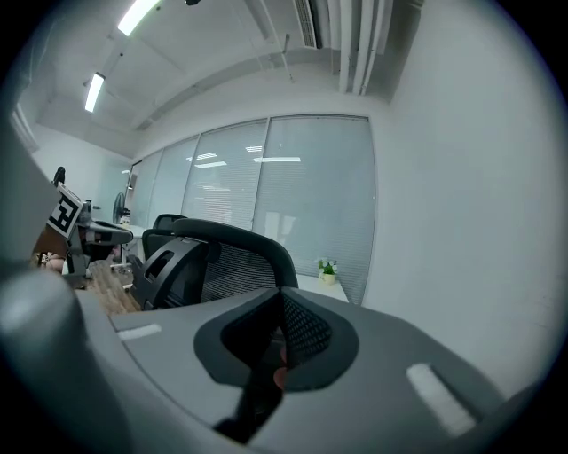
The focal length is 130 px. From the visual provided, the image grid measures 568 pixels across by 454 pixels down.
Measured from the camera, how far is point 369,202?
0.99m

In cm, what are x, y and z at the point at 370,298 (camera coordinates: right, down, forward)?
(74.8, 63.0, 93.3)

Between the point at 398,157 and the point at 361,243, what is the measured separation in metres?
0.87

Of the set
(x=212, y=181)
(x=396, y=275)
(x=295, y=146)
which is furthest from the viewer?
(x=212, y=181)

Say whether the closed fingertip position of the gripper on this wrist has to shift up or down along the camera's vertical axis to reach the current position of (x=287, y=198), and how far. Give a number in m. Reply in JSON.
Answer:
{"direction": "up", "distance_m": 0.283}

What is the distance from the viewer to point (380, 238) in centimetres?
95.0

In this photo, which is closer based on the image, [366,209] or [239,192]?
[366,209]

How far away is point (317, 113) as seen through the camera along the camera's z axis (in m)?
1.13

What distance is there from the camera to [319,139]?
1.13 m

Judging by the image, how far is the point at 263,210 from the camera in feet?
4.01

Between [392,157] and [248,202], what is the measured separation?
1427mm

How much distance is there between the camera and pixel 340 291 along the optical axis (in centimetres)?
80.2

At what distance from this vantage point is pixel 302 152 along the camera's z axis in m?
1.17

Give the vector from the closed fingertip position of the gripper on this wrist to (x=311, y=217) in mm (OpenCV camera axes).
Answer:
(257, -108, 1005)

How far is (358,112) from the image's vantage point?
1.03 metres

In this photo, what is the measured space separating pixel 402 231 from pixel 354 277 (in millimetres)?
556

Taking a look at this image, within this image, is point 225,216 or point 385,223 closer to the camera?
point 385,223

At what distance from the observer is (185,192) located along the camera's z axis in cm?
152.0

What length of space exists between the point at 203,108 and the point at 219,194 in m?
1.71

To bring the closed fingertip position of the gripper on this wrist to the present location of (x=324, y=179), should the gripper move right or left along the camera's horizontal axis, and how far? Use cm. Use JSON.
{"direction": "right", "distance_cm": 37.1}

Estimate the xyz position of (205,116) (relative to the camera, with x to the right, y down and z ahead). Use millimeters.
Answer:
(-1175, -1651, 1563)

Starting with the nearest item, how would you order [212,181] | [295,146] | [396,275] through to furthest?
1. [396,275]
2. [295,146]
3. [212,181]

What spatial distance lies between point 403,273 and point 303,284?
86.5 cm

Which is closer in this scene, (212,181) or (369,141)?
(369,141)

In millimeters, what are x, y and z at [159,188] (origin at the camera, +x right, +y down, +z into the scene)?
(-2036, -593, 1728)

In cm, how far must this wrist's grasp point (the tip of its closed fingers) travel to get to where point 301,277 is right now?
101.4

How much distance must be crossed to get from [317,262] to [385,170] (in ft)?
3.28
